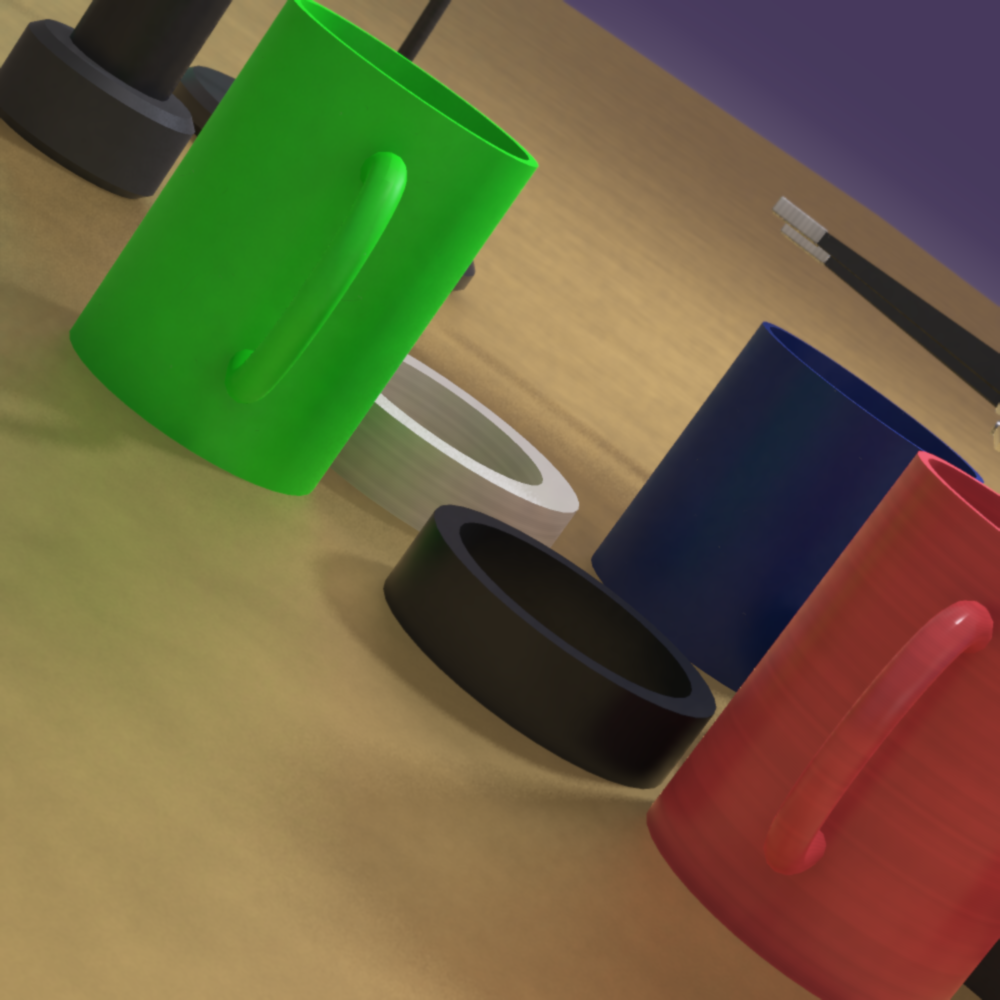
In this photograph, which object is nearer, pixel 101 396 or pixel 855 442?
pixel 101 396

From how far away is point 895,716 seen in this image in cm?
53.7

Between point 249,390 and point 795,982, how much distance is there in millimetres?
199

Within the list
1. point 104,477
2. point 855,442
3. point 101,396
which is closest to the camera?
point 104,477

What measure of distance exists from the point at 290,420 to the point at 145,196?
25.2 cm

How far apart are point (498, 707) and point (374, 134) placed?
15.0cm

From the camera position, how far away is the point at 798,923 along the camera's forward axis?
1.899 ft

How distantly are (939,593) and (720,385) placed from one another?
259 millimetres

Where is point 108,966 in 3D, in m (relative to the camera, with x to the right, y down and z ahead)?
(-0.061, 0.072, 0.381)

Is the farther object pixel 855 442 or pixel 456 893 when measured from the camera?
pixel 855 442

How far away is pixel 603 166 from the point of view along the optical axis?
2351mm

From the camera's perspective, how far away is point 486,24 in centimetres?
318.4

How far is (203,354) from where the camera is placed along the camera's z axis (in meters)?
0.646

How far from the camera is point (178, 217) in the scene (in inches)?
25.69

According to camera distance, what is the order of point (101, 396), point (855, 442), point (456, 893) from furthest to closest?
point (855, 442), point (101, 396), point (456, 893)

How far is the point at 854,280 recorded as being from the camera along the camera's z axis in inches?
42.16

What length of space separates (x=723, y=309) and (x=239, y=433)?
124.8 cm

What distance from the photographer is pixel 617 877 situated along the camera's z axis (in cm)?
56.7

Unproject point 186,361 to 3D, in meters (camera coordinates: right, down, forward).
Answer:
(-0.083, -0.036, 0.647)

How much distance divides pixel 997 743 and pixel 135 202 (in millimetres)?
432

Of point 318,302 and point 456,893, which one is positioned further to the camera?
point 318,302

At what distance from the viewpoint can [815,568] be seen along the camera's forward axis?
79.0 centimetres

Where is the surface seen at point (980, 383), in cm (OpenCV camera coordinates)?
(20.7, -5.0, 106.1)
